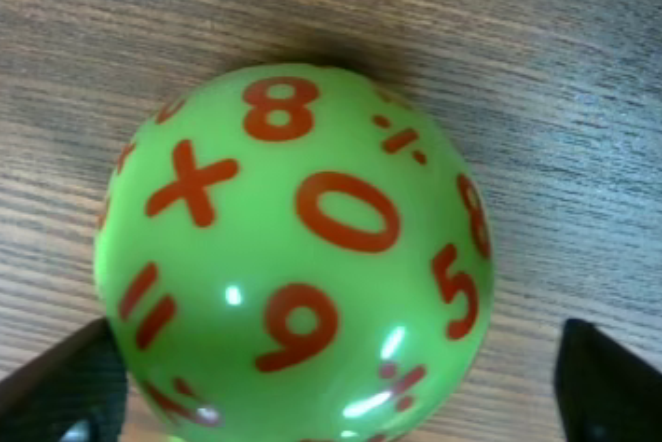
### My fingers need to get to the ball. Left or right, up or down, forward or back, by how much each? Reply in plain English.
0.6 centimeters to the left, 2.3 centimeters up and 0.8 centimeters back, relative to the hand.

